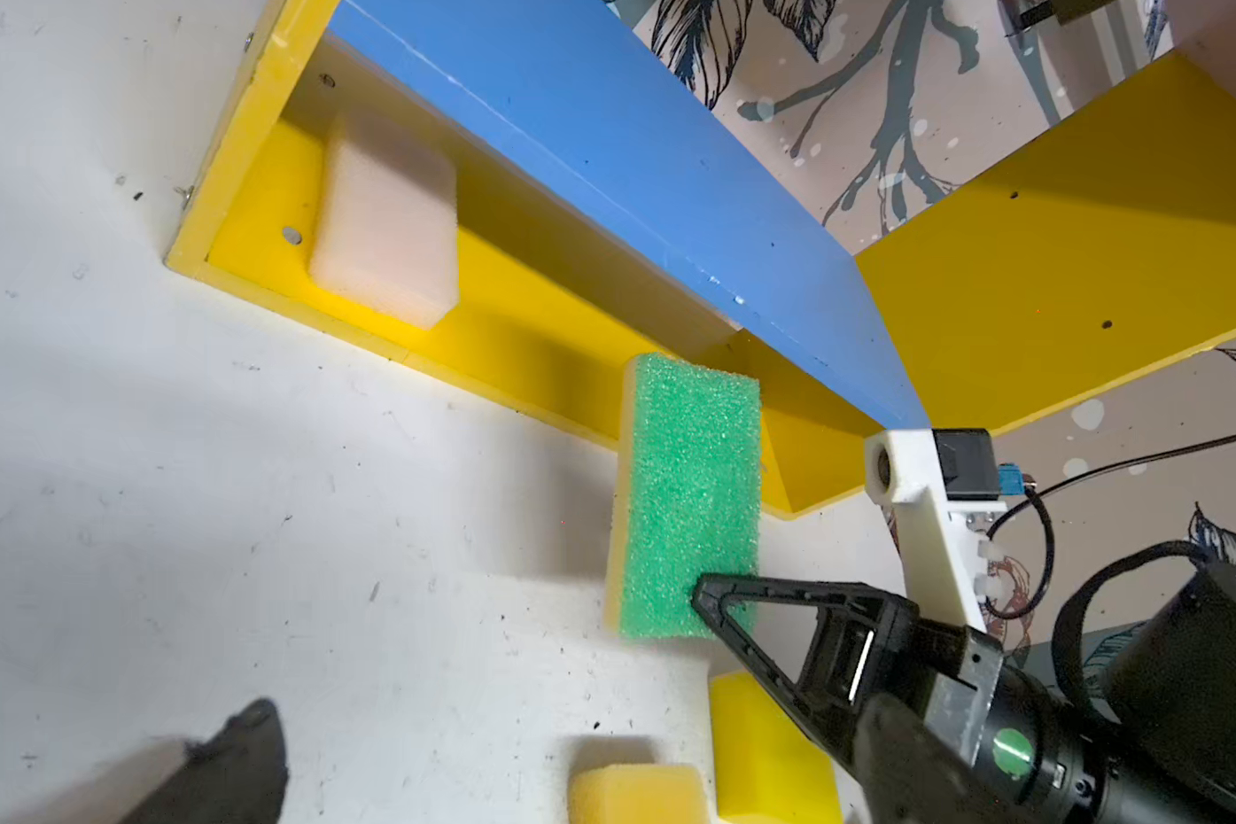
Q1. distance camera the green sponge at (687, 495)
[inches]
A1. Close to 10.8 inches.

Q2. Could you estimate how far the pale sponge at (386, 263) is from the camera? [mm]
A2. 301 millimetres.

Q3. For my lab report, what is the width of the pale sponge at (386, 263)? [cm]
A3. 7.3 centimetres

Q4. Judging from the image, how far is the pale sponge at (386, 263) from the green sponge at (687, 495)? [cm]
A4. roughly 18.2 centimetres

